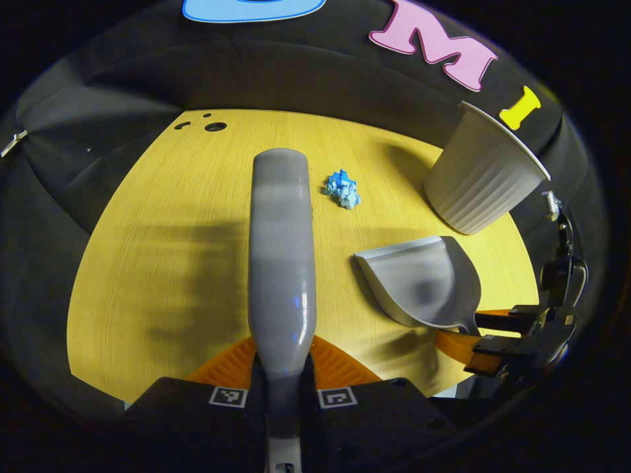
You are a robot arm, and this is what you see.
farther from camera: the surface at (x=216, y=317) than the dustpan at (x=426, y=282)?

No

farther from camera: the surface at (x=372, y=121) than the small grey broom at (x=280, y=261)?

Yes

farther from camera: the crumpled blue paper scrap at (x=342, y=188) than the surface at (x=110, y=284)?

Yes

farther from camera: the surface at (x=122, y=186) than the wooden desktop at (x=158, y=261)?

Yes

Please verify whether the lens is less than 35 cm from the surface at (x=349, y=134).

No

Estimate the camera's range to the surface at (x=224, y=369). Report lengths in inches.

The camera is 3.2 in from the surface at (x=224, y=369).

